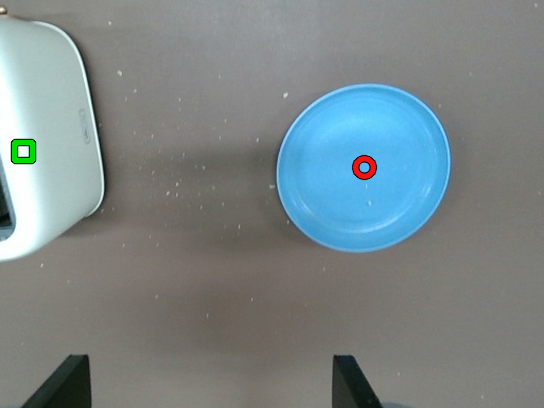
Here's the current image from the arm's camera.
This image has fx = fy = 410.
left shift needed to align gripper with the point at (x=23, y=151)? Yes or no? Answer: yes
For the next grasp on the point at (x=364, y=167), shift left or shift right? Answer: right
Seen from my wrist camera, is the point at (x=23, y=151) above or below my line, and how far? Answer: up 0.094m
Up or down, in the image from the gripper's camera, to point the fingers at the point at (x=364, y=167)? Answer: up
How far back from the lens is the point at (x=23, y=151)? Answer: 0.357m
